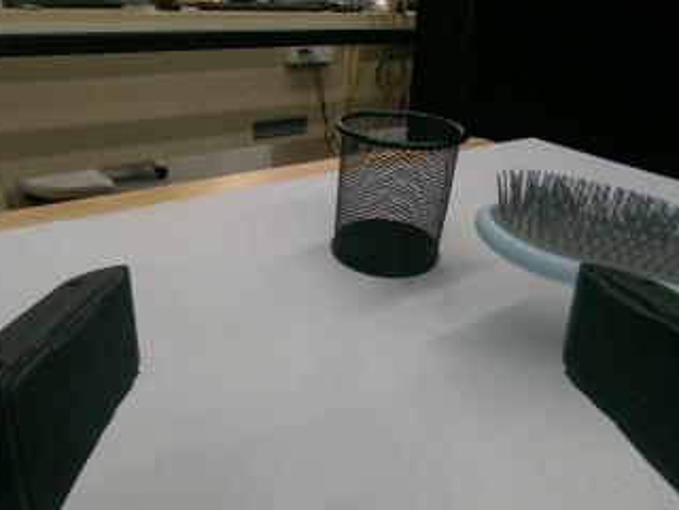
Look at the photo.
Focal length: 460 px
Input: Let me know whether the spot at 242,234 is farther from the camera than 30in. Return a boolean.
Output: False
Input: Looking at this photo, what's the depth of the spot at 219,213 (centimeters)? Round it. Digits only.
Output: 41
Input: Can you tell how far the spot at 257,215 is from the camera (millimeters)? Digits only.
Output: 410
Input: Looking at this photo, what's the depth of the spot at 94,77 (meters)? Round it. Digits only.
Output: 1.22
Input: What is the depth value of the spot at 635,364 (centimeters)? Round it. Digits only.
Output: 8
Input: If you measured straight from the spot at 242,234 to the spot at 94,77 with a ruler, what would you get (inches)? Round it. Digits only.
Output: 45
